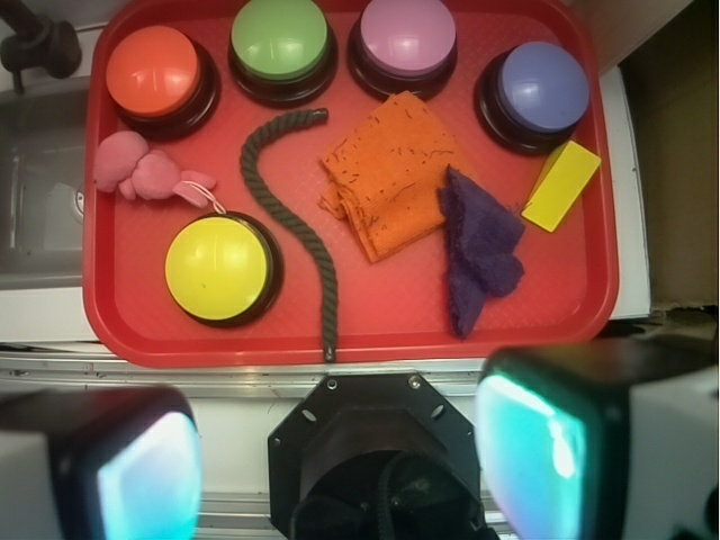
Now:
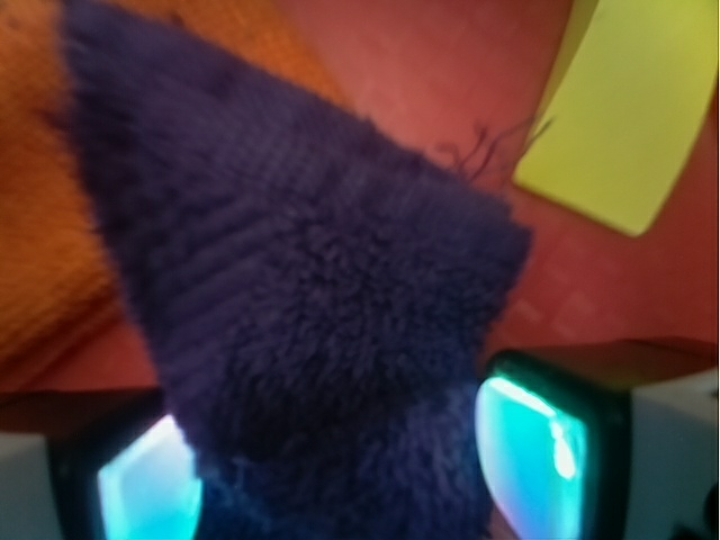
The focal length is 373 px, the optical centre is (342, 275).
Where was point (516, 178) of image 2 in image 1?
[521, 214]
